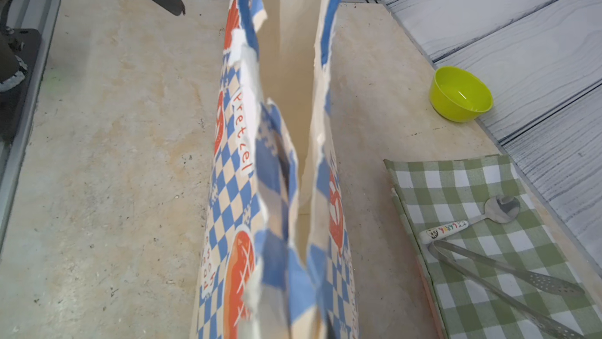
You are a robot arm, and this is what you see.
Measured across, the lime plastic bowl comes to 4.3 inches.
